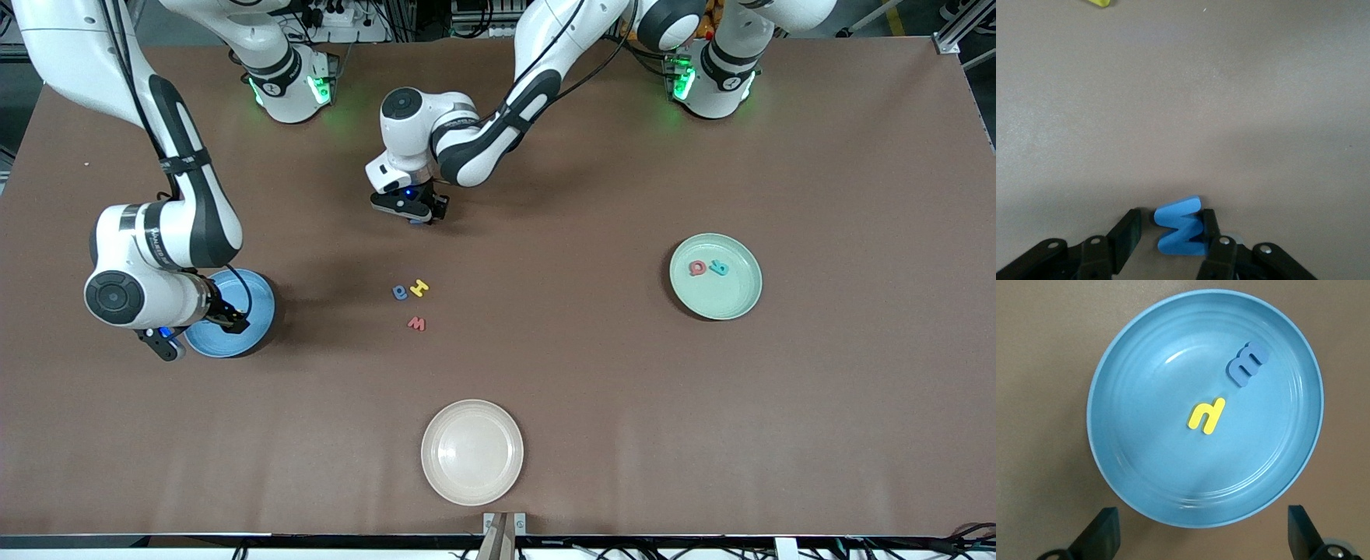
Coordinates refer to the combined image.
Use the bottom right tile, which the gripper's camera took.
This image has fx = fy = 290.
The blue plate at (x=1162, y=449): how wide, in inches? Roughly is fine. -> To fit around the blue plate at (x=1162, y=449), the fingers should spread 8 inches.
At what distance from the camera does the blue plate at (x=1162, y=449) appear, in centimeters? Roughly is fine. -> Looking through the camera, the blue plate at (x=1162, y=449) is about 24 centimeters away.
